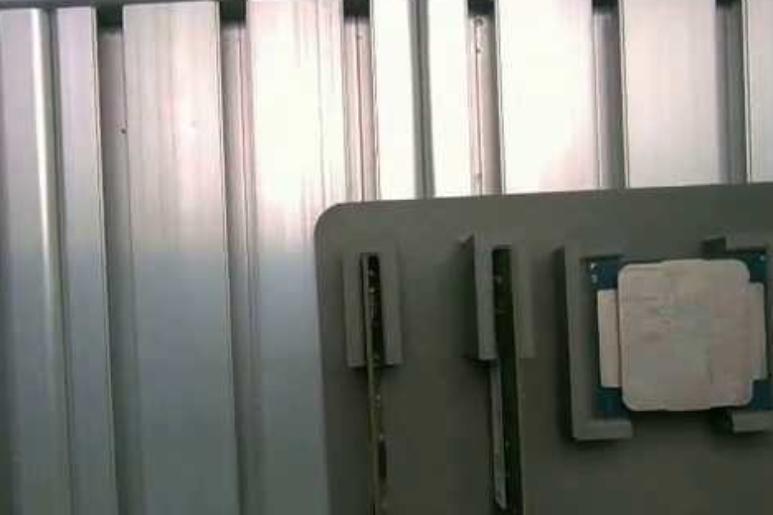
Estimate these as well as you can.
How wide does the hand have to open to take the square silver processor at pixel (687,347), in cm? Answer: 3.9 cm
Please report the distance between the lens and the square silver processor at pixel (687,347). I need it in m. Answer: 0.187 m
